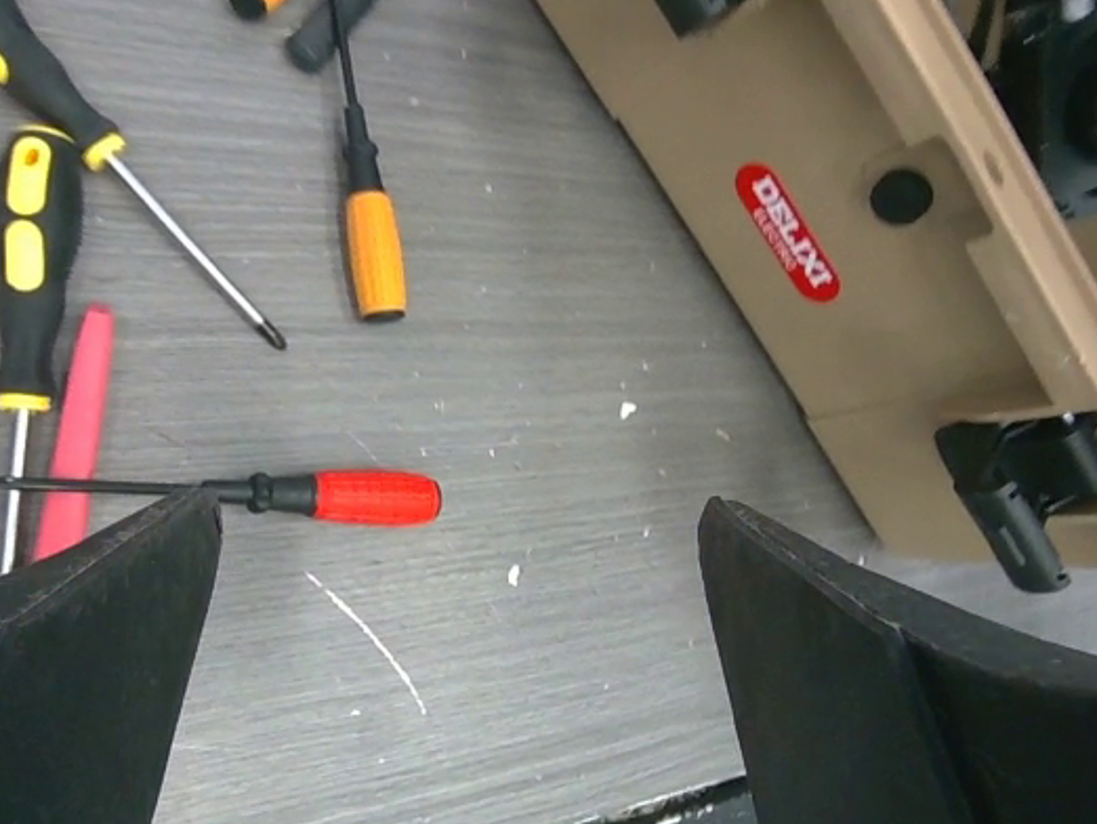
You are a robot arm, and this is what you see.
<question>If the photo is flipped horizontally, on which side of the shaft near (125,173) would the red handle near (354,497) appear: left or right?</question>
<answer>left</answer>
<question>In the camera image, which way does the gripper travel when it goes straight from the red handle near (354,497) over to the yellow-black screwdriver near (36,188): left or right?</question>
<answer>left</answer>
